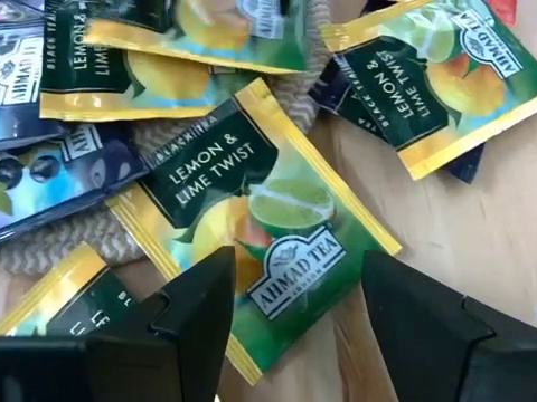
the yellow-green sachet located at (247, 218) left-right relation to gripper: left
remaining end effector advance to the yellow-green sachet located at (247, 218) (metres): 0.014
